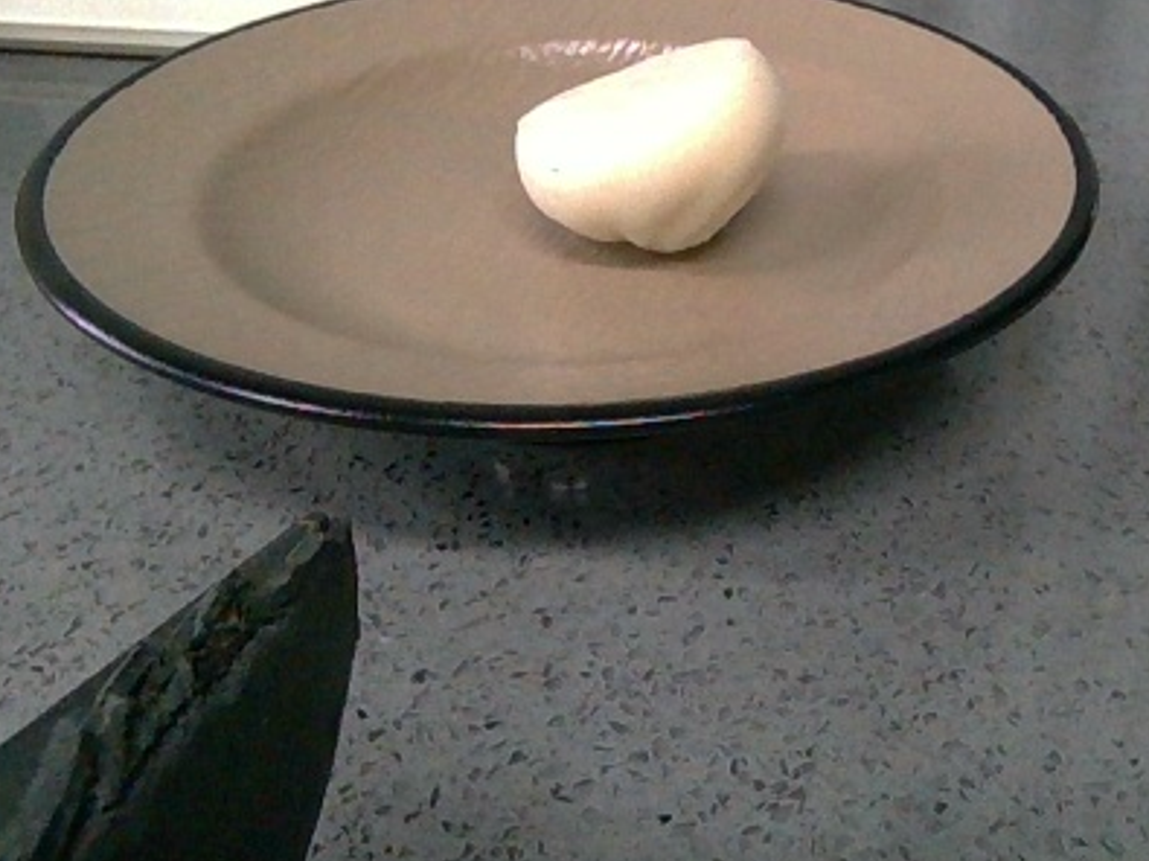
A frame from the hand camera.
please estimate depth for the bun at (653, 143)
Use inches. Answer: approximately 9.1 inches
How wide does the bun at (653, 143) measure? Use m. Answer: approximately 0.054 metres
